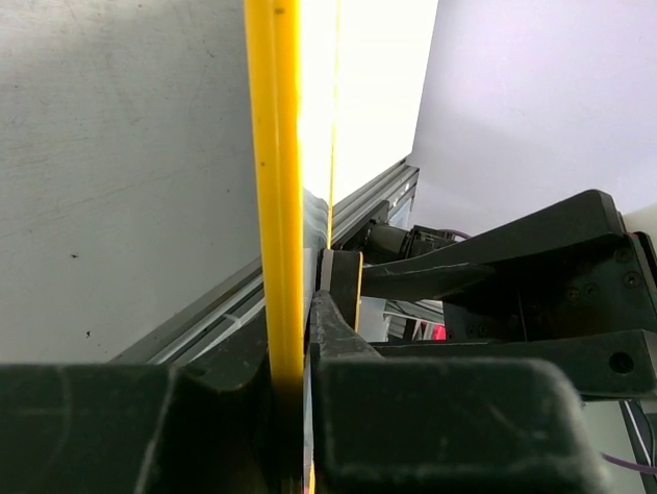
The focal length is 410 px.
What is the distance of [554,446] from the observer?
1.18 inches

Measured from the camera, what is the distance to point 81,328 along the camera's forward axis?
19.8 cm

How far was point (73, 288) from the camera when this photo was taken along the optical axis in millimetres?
189

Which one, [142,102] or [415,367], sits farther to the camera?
[142,102]

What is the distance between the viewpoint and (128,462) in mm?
35

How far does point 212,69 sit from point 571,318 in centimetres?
22.5

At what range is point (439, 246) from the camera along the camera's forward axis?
52.6cm

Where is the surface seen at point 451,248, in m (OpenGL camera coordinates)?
(0.056, -0.001, -0.188)

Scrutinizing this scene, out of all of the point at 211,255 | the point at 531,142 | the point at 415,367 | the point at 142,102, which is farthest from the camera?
the point at 531,142

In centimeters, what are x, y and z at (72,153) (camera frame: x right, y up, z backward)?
(-11.0, 4.0, -17.2)

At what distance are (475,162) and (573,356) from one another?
0.68 m

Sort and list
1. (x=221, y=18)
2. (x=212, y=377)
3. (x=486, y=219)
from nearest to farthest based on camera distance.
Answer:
(x=212, y=377), (x=221, y=18), (x=486, y=219)

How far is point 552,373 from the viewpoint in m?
0.03

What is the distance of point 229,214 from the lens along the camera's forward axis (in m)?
0.29

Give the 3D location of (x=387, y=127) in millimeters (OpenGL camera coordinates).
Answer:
(83, 167, -576)

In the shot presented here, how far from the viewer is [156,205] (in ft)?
0.73

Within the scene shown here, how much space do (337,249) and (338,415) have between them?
0.47 meters

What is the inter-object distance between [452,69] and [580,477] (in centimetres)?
78.7

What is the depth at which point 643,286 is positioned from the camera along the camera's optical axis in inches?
6.07

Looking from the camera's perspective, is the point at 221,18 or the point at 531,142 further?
the point at 531,142

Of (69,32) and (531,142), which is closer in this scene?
(69,32)

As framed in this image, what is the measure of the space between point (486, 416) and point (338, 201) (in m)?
0.46

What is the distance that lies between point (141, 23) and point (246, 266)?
7.31 inches
